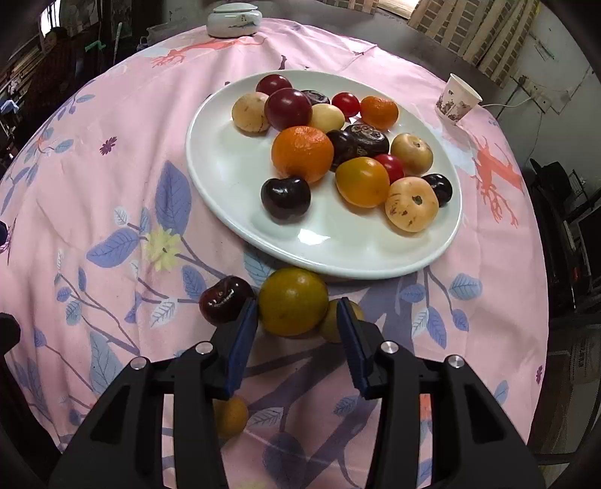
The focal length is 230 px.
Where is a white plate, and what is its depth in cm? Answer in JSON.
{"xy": [337, 242], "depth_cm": 16.2}
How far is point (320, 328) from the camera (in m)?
0.13
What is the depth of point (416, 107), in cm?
30.0
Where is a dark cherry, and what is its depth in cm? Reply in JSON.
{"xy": [220, 302], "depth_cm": 11.8}
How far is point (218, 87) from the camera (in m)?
0.22
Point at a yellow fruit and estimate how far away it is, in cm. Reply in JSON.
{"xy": [293, 298], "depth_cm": 11.3}
